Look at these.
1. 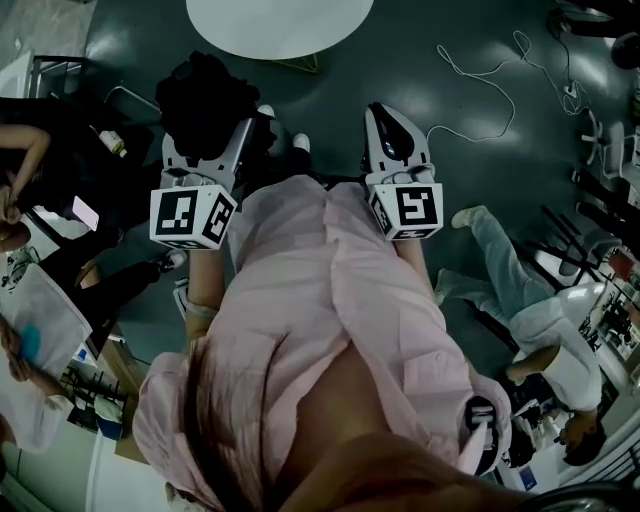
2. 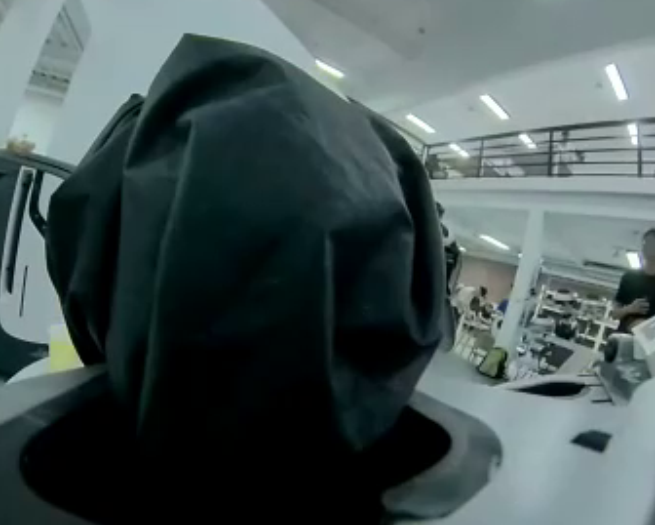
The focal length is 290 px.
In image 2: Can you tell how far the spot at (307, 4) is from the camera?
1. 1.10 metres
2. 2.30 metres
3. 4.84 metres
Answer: 3
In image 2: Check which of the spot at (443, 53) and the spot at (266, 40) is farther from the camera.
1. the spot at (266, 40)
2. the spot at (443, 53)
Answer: 2
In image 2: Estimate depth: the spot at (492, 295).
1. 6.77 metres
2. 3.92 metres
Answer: 1
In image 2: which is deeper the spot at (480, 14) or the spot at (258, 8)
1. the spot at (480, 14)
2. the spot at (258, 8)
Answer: 1
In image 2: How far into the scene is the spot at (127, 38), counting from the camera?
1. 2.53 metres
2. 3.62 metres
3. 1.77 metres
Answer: 3
